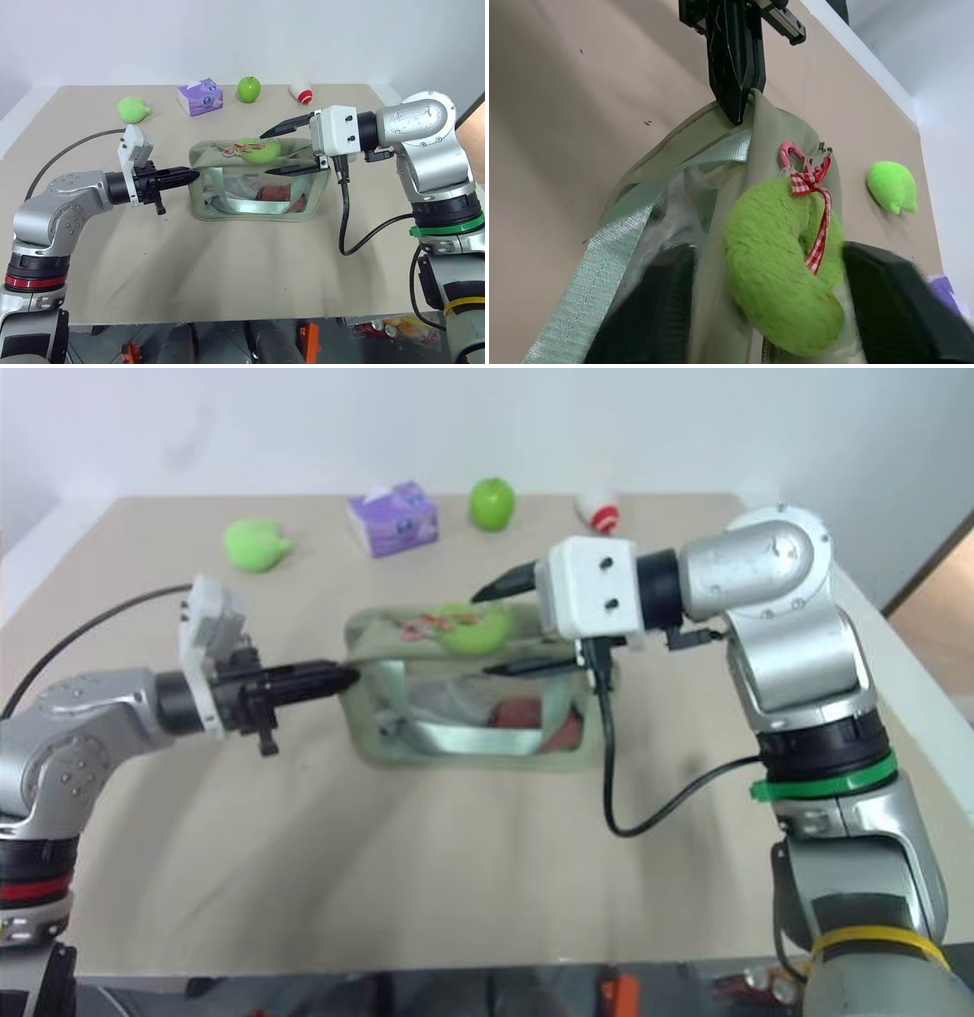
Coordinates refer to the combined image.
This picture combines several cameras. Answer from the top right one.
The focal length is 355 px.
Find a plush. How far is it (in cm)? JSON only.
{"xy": [777, 270], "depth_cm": 10.0}
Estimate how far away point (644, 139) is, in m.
0.306
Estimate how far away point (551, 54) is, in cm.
28.0
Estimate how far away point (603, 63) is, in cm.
31.0
